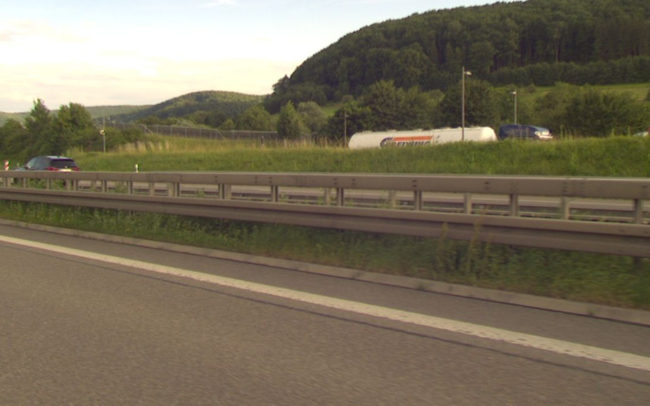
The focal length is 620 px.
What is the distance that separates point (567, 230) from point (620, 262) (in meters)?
0.57

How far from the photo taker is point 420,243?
25.4ft

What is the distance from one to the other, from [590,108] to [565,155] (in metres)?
38.4

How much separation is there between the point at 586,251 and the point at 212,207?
5941 millimetres

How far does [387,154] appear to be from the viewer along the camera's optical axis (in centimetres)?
3431

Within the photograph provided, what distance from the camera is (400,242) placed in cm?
820

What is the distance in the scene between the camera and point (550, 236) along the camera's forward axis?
21.5 feet

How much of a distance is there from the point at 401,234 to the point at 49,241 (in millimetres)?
6964

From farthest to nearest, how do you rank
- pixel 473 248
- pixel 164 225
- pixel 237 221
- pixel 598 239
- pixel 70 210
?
pixel 70 210 > pixel 164 225 > pixel 237 221 > pixel 473 248 > pixel 598 239

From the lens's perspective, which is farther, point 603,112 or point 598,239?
point 603,112

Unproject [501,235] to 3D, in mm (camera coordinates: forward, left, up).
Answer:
(6874, -1933, -339)

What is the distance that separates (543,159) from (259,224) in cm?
2117

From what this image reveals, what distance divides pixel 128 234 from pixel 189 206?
1596mm

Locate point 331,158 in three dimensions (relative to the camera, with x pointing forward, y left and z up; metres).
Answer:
(36.81, -0.39, 2.58)

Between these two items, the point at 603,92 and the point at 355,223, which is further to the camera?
the point at 603,92

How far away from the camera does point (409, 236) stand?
8327 millimetres

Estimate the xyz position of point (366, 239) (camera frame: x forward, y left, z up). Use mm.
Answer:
(8522, -567, -480)

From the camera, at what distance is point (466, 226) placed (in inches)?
284

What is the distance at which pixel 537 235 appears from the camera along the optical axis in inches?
261

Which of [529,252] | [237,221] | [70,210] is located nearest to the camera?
[529,252]

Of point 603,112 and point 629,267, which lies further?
point 603,112

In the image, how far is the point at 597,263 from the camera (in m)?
6.64

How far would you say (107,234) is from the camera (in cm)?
1179
